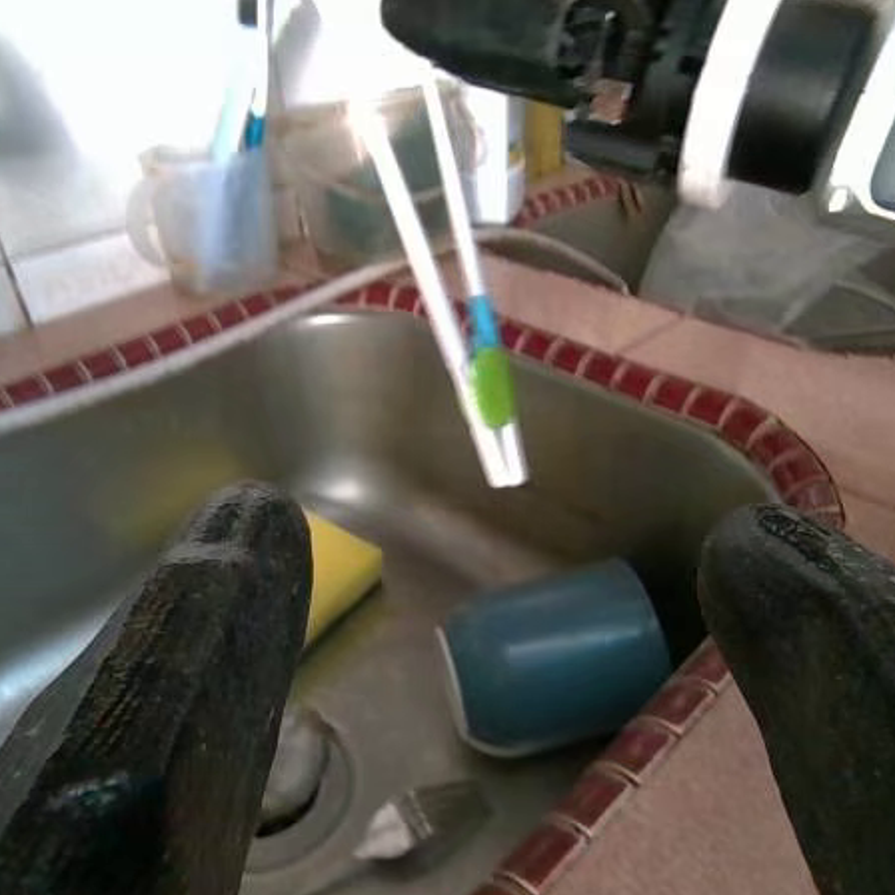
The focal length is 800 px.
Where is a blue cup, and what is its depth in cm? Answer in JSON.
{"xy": [554, 660], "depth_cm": 35.7}
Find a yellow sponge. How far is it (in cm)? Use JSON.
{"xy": [346, 562], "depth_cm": 47.3}
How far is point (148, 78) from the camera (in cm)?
45.3
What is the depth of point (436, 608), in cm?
47.7
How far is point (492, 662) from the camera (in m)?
0.362
